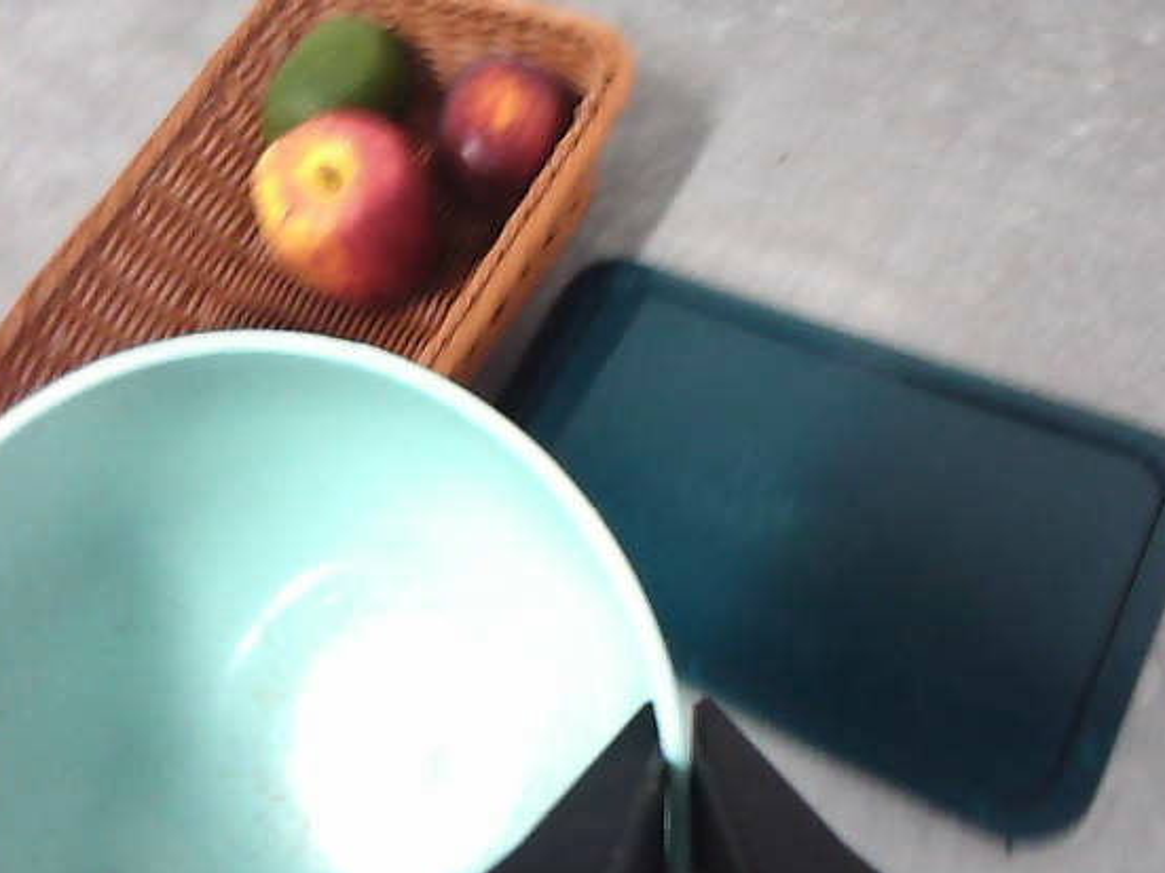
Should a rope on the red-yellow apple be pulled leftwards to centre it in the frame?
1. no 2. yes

1

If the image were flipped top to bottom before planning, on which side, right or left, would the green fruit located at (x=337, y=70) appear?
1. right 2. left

2

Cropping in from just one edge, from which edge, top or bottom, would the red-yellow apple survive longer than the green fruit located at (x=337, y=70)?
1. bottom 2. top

2

